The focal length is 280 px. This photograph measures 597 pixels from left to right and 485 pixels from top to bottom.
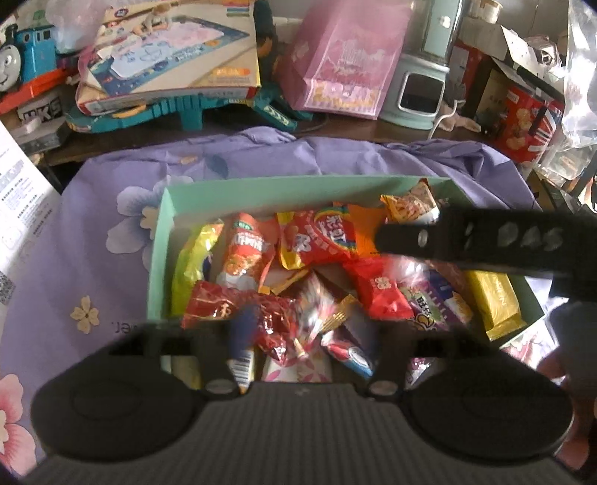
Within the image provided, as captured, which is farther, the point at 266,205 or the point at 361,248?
the point at 266,205

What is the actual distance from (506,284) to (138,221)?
0.44 metres

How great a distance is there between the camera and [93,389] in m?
0.05

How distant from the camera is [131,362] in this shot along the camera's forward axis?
0.06 metres

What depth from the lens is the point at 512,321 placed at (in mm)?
228

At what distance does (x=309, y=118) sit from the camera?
0.50 metres

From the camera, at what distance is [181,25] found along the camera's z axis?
13.74 inches

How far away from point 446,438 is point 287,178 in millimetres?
281

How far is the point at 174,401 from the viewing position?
1.99 inches

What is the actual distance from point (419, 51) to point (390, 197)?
41.7cm

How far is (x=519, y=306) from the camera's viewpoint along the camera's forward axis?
0.25m

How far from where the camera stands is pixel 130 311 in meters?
0.22

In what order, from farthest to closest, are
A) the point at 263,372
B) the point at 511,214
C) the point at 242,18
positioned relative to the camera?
the point at 242,18 → the point at 263,372 → the point at 511,214

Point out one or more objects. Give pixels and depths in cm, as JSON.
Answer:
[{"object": "mint-green box", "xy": [163, 238], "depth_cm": 24.2}, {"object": "purple flowered cloth", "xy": [93, 231], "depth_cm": 27.4}, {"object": "red-white candy packet", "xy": [313, 309], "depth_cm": 22.2}]

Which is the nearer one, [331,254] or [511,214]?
[511,214]

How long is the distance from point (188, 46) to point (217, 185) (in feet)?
0.97

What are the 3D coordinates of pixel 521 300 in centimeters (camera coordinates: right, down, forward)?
(26.4, 7.4, 24.8)

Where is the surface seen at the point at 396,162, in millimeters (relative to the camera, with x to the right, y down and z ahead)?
(172, -137, 464)
